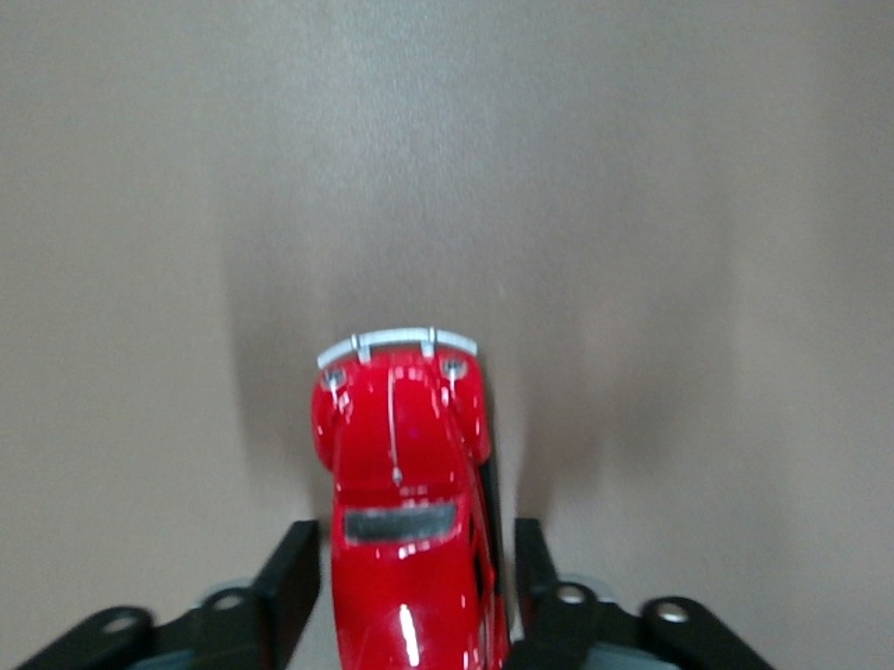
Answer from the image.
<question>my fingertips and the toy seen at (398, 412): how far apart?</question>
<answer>roughly 5.6 centimeters</answer>
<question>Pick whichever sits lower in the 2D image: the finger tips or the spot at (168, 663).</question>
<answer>the spot at (168, 663)</answer>
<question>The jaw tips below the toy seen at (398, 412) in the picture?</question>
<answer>yes</answer>
